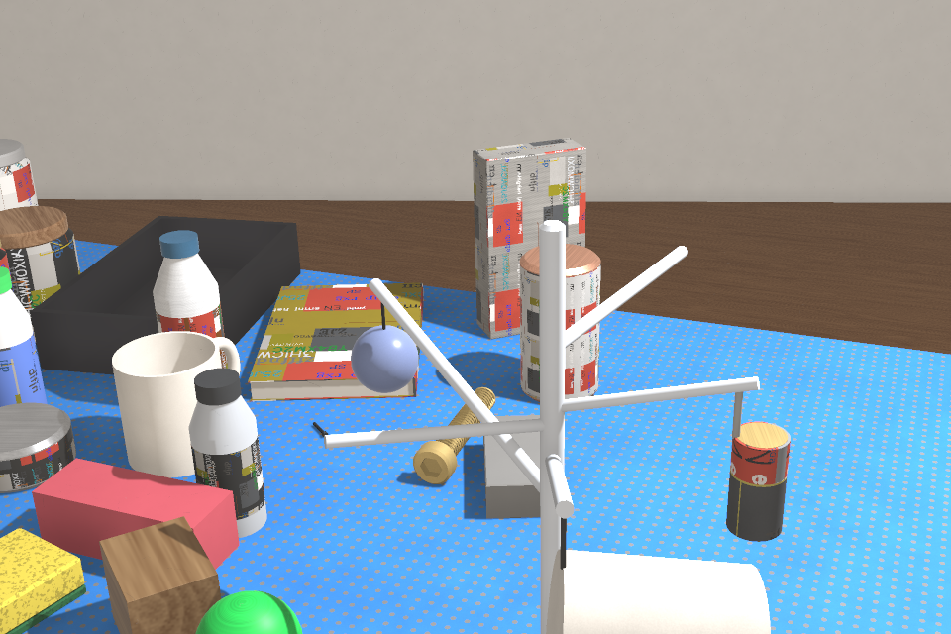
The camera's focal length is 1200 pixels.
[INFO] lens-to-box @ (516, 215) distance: 1.07 meters
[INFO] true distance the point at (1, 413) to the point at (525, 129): 2.93 meters
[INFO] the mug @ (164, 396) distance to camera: 0.88 meters
